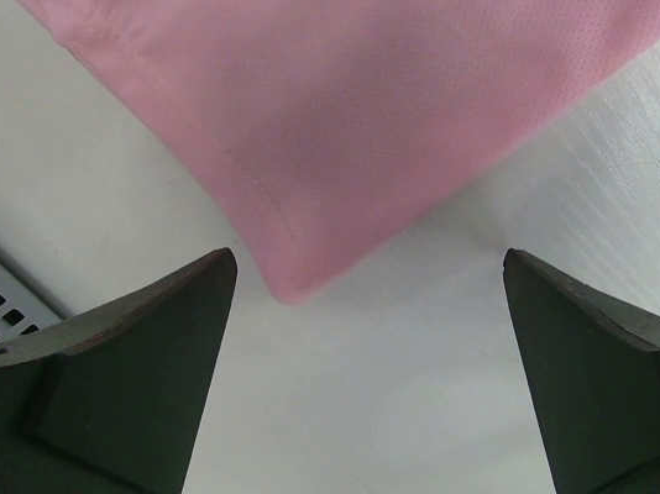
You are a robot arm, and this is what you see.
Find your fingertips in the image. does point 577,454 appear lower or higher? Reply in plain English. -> Point 577,454 is lower in the image.
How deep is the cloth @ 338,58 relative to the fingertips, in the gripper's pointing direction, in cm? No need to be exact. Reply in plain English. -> Projected onto the approach axis, the distance from the fingertips to the cloth @ 338,58 comes to 4 cm.
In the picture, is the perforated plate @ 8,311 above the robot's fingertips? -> Nope.
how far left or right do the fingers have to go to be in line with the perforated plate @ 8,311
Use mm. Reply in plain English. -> The arm's lateral step to align the jaws with the perforated plate @ 8,311 is 158 mm left.
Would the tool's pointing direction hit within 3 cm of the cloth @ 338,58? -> Nope
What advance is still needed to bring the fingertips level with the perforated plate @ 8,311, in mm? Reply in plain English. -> Measured along the approach axis, the fingertips are short of the perforated plate @ 8,311 by 15 mm.
